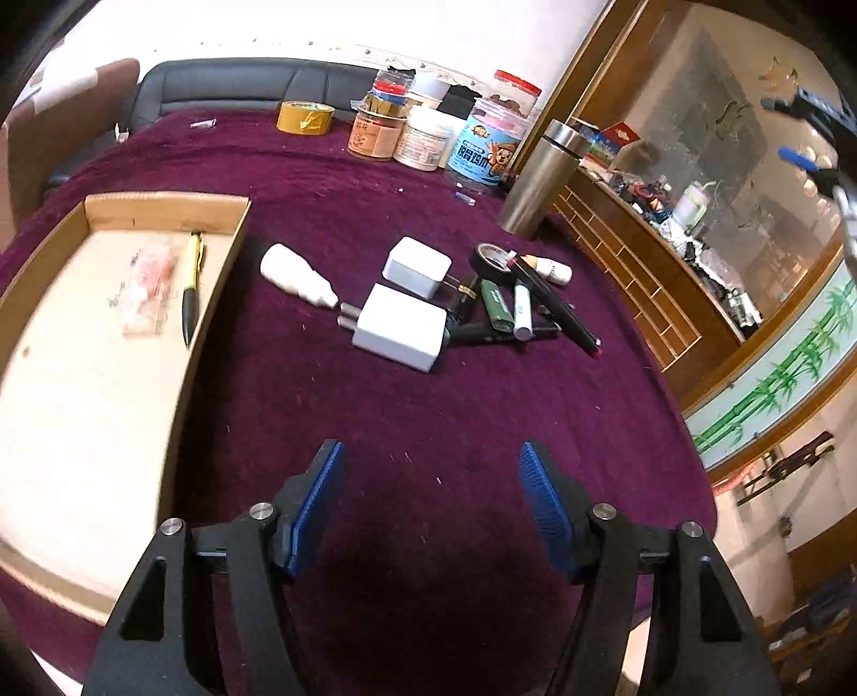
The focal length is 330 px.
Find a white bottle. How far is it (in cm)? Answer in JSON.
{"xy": [296, 273], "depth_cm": 21.3}
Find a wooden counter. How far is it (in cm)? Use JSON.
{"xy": [659, 279], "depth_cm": 80.2}
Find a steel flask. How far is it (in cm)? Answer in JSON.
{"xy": [539, 185], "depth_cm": 38.9}
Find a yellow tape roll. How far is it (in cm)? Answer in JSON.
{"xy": [306, 116], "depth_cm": 42.6}
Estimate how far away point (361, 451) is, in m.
0.175
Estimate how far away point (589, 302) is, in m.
0.412
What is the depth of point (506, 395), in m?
0.243
